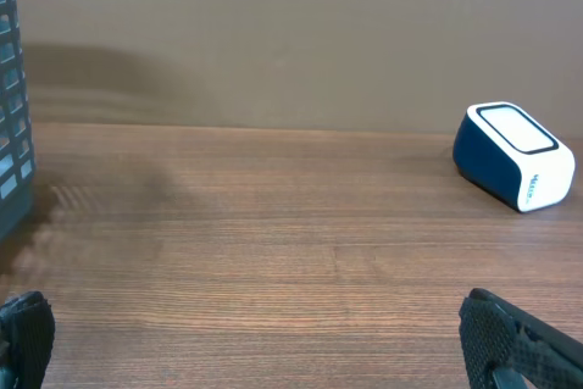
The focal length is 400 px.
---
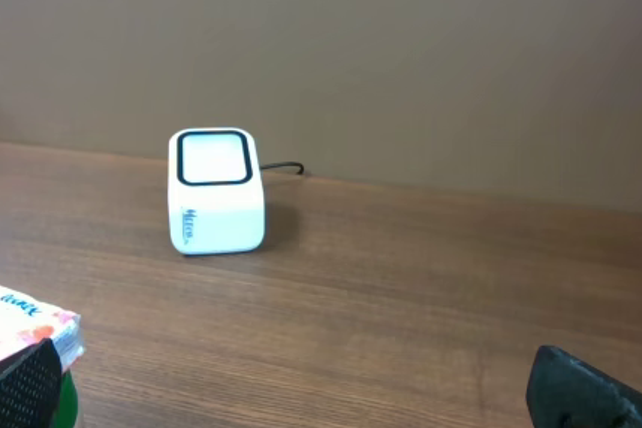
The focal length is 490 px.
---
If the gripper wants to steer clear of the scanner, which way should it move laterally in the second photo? right
